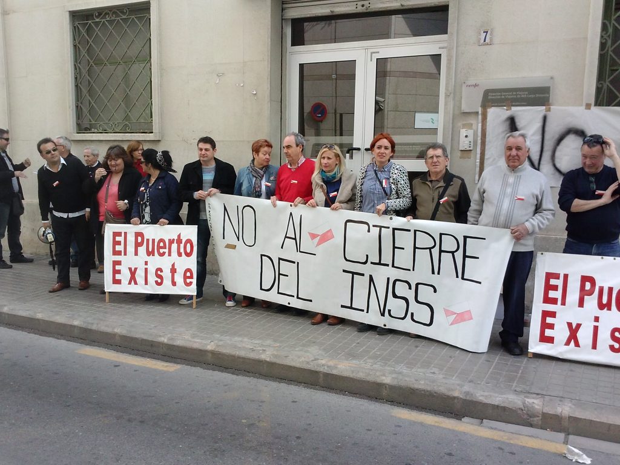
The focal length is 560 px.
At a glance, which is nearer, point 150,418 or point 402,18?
point 150,418

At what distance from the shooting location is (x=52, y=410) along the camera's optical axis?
13.7 feet

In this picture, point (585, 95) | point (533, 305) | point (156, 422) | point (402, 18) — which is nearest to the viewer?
point (156, 422)

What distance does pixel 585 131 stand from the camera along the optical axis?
6.26 m

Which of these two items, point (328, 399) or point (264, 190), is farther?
point (264, 190)

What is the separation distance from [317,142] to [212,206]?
2.37 m

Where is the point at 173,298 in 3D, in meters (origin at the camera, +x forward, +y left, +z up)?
(7.12, 1.74, -0.84)

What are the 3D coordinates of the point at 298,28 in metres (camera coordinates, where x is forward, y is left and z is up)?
(8.34, 0.17, 3.05)

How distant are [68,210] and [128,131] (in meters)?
2.61

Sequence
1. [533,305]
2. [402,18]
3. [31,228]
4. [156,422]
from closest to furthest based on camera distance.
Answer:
[156,422] → [533,305] → [402,18] → [31,228]

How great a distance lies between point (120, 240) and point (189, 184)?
1052mm

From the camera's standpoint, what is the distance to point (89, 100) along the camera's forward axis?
9.88 metres

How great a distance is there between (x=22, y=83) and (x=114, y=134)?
2.40 meters

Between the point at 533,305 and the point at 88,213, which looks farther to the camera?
the point at 88,213

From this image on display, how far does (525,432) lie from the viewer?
3.94 meters

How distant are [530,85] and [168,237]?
457cm

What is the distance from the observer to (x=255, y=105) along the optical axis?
8242 millimetres

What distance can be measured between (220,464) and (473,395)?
1962mm

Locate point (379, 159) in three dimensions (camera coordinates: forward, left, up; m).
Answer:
(5.61, -0.70, 0.73)

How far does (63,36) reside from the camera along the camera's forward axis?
9.78m

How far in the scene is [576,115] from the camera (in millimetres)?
6281

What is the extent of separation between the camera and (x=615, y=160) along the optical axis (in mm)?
4723

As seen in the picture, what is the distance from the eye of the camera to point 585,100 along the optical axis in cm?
622
